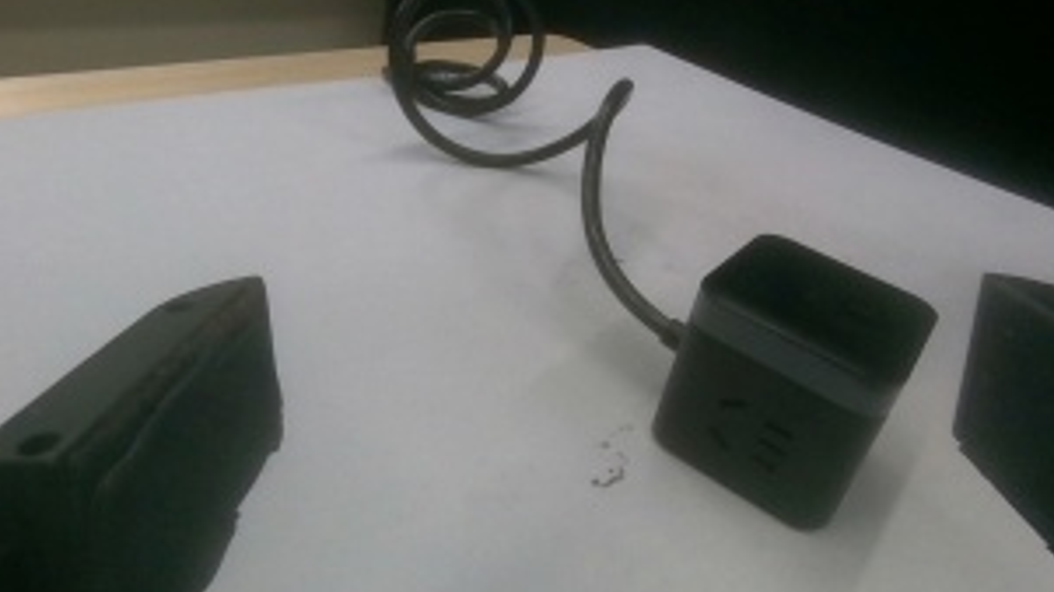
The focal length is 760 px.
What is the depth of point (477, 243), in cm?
32.3
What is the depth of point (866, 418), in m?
0.195
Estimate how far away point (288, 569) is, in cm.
17.8
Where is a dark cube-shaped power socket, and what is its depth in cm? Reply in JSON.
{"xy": [803, 341], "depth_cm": 20.0}
